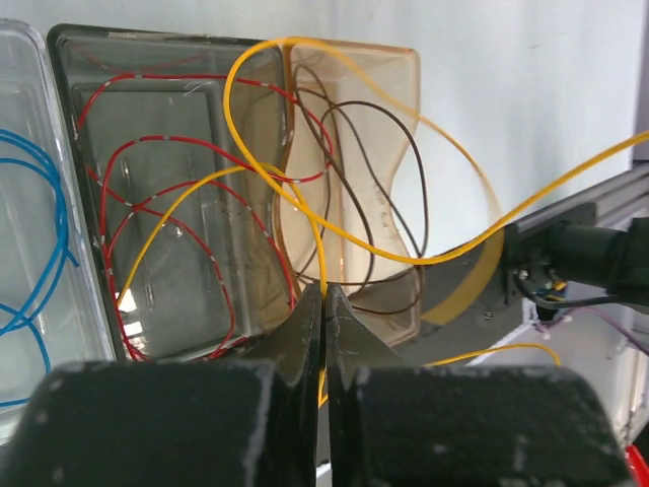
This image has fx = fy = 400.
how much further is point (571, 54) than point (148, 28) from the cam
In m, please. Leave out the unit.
0.231
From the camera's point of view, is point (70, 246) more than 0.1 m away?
Yes
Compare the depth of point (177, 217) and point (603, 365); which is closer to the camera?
point (177, 217)
